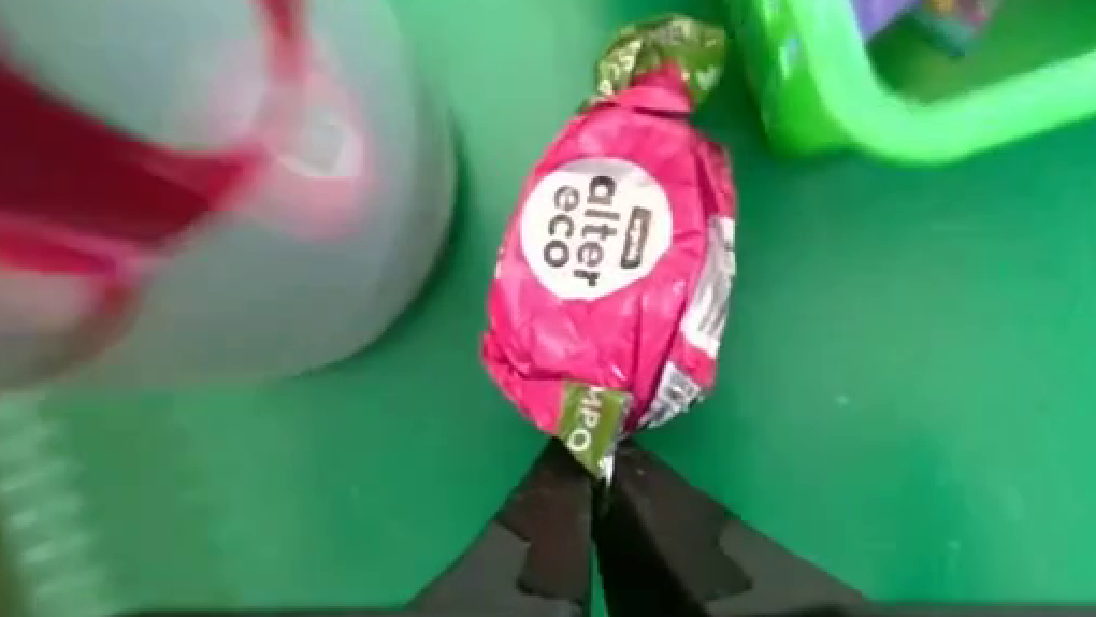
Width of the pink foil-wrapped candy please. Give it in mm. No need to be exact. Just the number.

32

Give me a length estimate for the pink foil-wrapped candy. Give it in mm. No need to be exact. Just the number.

66

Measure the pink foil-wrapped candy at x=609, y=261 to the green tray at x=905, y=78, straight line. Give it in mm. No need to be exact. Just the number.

61

